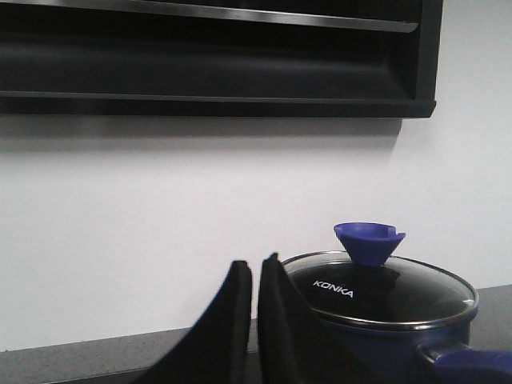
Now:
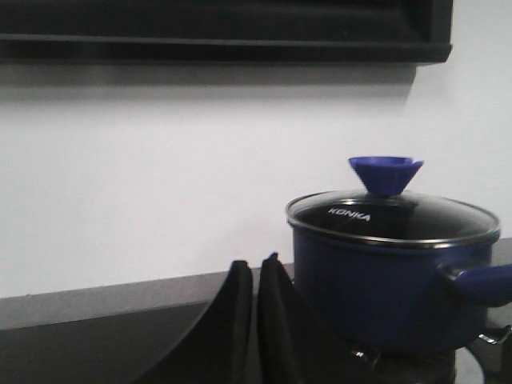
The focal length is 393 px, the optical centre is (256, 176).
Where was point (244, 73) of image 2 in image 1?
[233, 125]
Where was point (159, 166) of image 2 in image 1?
[147, 217]
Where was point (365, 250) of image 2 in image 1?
[348, 329]
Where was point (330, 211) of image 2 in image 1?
[315, 283]
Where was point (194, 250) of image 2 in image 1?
[180, 302]
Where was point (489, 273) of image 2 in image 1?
[465, 360]
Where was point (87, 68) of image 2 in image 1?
[78, 121]
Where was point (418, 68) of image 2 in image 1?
[403, 120]
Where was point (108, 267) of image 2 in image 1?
[91, 321]
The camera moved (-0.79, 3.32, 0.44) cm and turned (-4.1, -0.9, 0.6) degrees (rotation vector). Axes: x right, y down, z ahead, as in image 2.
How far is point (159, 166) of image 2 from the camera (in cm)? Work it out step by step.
In image 1: (147, 217)
Lens distortion: small
Corrected for the turn = (147, 217) rotated by (4.1, 0.9, -0.6) degrees = (154, 190)
Parallax in y = 190 - 166 = 24 px
Pixels from centre = 190 - 176 = 14 px
Depth = (focal length * move down - pixels from centre * move ahead) / parallax = (393 * 3.32 - 14 * 0.44) / 24 = (1304.76 - 6.16) / 24 = 1298.6 / 24 = 54.1 cm
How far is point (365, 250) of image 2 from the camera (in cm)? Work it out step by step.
In image 1: (348, 329)
Lens distortion: small
Corrected for the turn = (348, 329) rotated by (4.1, 0.9, -0.6) degrees = (354, 297)
Parallax in y = 297 - 250 = 47 px
Pixels from centre = 297 - 176 = 121 px
Depth = (focal length * move down - pixels from centre * move ahead) / parallax = (393 * 3.32 - 121 * 0.44) / 47 = (1304.76 - 53.24) / 47 = 1251.52 / 47 = 26.6 cm
